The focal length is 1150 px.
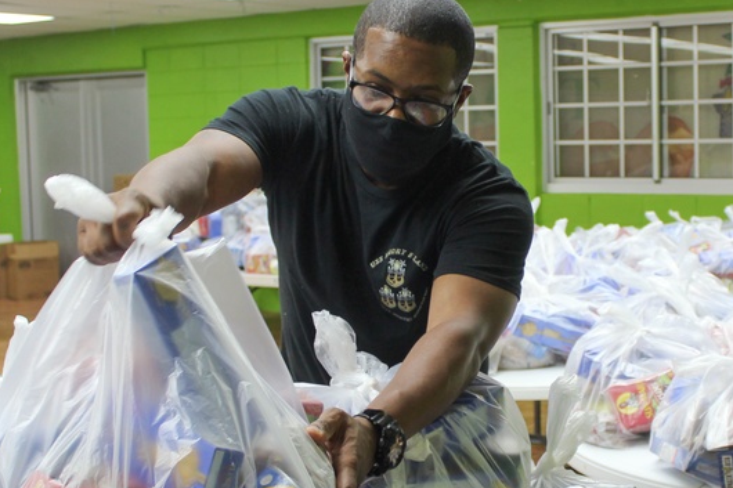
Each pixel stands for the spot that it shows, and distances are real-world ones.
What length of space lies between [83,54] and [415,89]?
1004cm

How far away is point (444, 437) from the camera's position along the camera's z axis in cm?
128

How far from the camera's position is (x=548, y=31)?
832 centimetres

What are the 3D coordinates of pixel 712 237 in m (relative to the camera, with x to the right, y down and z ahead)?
(1.42, -0.03, 4.64)

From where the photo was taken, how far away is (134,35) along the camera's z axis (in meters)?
10.5

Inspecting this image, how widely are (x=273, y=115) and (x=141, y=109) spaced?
31.0 ft

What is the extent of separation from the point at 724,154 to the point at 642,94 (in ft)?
2.40

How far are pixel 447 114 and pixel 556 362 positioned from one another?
1978 mm

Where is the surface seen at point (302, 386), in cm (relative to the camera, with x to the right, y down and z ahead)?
(-8, 17, 140)

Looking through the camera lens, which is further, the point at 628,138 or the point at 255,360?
the point at 628,138

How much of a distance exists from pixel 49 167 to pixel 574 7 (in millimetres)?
5933

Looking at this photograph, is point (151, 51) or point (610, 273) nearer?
point (610, 273)

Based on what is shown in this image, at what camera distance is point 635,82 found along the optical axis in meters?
7.98

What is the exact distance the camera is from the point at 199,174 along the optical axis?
4.55ft

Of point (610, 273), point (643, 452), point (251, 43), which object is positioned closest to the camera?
point (643, 452)

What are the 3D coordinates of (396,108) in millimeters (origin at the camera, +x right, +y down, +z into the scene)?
(37, -167, 1433)

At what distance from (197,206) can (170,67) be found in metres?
9.19

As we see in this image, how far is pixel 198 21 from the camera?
1000cm

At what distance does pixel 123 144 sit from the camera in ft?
36.1

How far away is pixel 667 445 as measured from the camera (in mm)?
2024

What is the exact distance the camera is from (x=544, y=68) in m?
8.33

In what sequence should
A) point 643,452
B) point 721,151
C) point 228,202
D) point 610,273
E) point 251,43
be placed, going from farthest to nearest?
point 251,43 → point 721,151 → point 610,273 → point 643,452 → point 228,202

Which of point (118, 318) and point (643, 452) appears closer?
point (118, 318)
